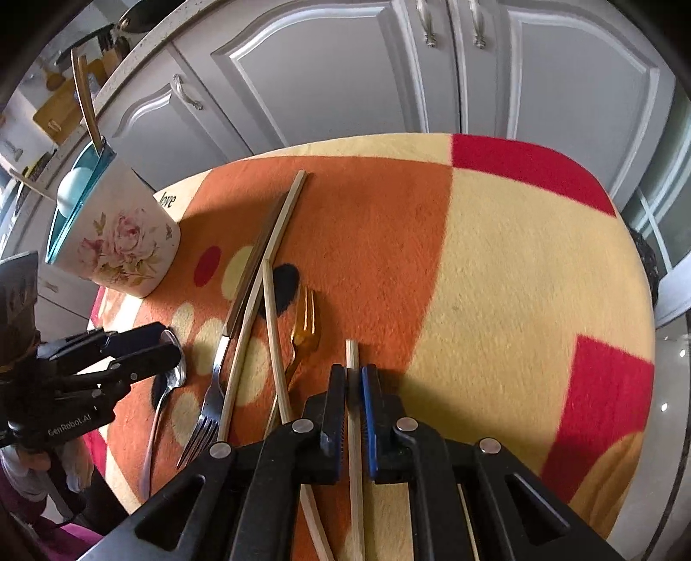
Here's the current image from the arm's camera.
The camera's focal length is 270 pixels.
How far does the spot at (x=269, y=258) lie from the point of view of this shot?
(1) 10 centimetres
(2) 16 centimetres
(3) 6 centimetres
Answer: 2
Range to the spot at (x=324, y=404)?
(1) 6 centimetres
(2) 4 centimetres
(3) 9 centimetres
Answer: 3
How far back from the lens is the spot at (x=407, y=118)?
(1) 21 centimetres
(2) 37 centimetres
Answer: 2
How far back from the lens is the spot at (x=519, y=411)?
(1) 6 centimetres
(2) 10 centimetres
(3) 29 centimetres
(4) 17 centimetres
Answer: 2
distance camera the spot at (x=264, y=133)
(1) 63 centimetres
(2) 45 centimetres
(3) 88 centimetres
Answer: 2
